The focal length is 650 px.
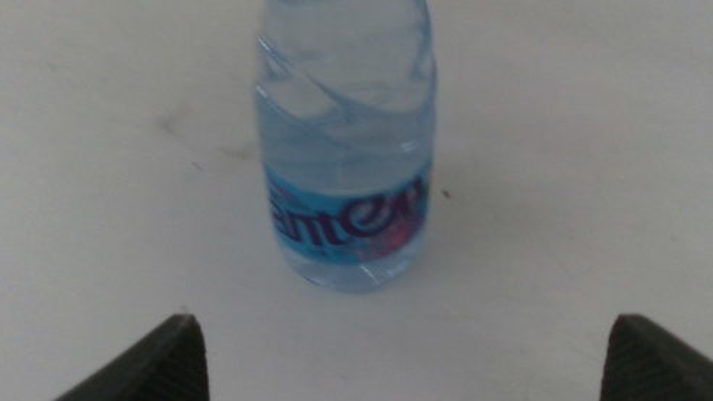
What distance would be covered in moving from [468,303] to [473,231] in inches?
1.53

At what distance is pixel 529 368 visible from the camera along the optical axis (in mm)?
236

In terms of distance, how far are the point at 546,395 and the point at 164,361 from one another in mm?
166

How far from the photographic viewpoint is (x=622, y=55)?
15.16 inches

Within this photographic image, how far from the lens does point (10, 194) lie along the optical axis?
29.8 cm

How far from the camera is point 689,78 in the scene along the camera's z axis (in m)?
0.368

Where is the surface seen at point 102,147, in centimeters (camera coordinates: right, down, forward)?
(-12.5, -2.6, 32.2)

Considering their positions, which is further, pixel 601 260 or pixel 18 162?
pixel 18 162

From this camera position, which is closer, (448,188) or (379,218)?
(379,218)

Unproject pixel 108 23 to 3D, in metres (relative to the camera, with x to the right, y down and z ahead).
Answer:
(-0.153, -0.109, 0.404)

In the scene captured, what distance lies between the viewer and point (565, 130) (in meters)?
0.334

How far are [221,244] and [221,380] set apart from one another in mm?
64

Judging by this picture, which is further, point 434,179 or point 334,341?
point 434,179

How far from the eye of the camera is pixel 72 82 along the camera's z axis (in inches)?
14.16

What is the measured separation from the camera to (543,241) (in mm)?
279

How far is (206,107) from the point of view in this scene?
1.133 ft

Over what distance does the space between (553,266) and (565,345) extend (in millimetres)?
39

